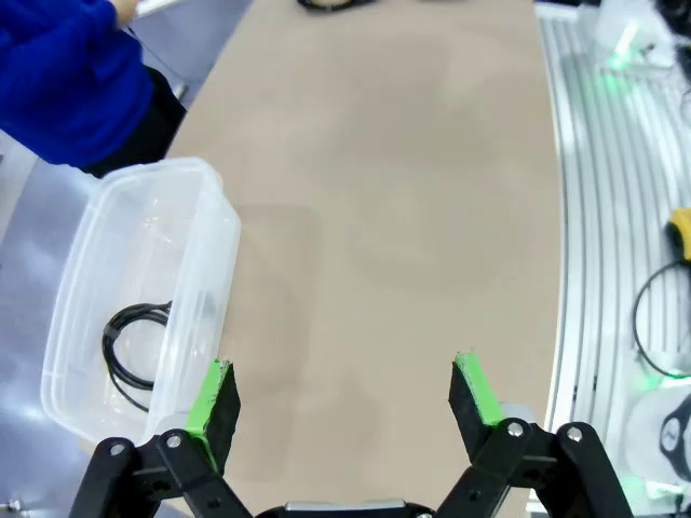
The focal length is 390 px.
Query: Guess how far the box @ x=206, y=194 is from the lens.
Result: 390 millimetres
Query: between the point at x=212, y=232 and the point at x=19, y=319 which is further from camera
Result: The point at x=19, y=319
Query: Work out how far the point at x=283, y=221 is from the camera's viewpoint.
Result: 490 millimetres
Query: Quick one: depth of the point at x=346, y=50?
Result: 587 millimetres
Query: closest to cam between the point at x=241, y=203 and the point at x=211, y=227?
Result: The point at x=211, y=227
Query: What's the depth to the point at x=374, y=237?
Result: 451 millimetres
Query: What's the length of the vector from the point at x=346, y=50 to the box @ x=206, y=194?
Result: 378 millimetres
